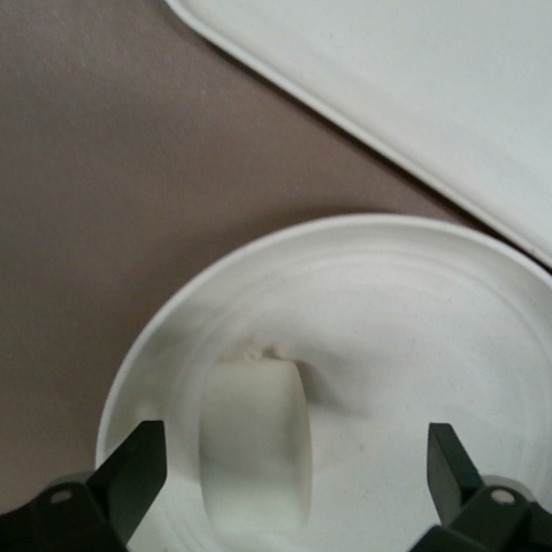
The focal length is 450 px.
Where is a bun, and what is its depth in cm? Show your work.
Pixel: (255, 447)
Edges: (255, 359), (255, 530)
Size in the image = 530 - 359 = 171 px
True size: about 5.7 cm
Depth = focal length * true size / size in the image = 450 * 5.7 / 171 = 15.0 cm
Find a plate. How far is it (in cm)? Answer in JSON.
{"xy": [458, 334], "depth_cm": 17.9}
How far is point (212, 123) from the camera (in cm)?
16.1
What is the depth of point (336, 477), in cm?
19.1
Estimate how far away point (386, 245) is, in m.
0.163
